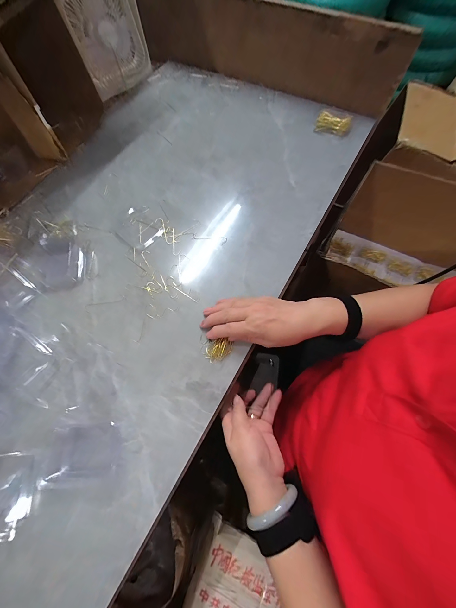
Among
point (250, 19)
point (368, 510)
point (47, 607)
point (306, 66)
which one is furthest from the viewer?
point (306, 66)

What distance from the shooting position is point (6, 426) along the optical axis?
0.326 metres

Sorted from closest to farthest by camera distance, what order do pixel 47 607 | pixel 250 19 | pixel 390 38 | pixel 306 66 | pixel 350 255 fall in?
1. pixel 47 607
2. pixel 390 38
3. pixel 250 19
4. pixel 306 66
5. pixel 350 255

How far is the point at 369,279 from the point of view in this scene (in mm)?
478

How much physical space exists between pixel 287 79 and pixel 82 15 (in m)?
0.500

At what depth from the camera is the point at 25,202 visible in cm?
48.6

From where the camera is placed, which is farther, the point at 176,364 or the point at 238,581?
the point at 238,581

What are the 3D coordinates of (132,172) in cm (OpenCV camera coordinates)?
(-20.7, -28.3, 51.3)

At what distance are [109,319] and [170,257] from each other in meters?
0.144

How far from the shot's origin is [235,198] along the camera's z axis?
1.503 ft

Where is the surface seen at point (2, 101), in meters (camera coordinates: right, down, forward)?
(-0.408, -0.366, 0.430)

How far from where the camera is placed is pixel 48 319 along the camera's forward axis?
1.250 feet

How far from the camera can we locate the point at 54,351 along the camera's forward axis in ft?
1.184

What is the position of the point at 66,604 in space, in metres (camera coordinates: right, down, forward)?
(-0.176, 0.329, 0.260)

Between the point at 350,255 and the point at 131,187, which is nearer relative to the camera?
the point at 131,187

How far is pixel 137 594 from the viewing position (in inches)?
19.92

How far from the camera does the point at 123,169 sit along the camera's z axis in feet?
1.700

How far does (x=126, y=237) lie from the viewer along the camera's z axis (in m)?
0.439

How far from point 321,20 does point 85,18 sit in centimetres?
52.8

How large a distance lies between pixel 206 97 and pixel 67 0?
0.334 meters

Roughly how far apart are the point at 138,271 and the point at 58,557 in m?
0.377

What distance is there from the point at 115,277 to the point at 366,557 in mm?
438
